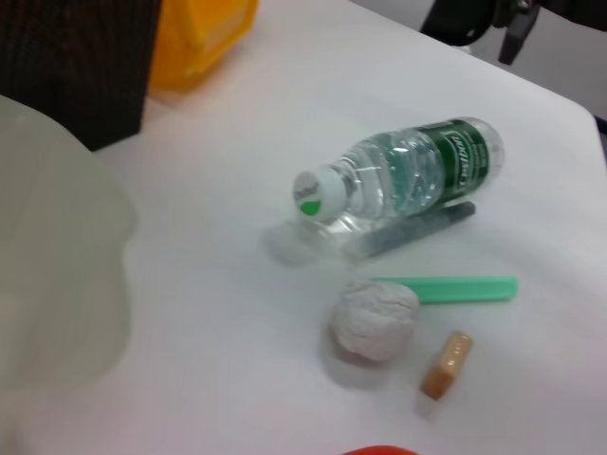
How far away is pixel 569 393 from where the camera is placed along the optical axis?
0.340 metres

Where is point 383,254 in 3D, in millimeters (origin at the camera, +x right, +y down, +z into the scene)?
(57, 16, 379)

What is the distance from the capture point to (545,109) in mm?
649

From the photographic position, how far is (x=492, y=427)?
305 millimetres

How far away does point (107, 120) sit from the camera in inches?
14.01

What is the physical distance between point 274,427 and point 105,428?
0.241 ft

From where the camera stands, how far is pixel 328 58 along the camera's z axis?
0.570 meters

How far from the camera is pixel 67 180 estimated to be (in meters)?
0.265

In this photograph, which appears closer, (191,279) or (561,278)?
(191,279)

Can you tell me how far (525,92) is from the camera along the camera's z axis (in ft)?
2.187

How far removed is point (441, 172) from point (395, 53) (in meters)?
0.289

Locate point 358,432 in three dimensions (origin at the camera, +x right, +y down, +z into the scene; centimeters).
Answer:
(3.0, 9.7, 27.7)

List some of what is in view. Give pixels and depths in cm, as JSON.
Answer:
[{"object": "bottle", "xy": [408, 180], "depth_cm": 37.2}]

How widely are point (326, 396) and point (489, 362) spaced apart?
0.362 ft

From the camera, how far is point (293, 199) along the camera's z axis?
1.284 feet

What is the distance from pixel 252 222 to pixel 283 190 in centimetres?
4.5

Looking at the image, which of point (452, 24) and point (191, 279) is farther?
point (452, 24)

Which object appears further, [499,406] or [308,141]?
[308,141]
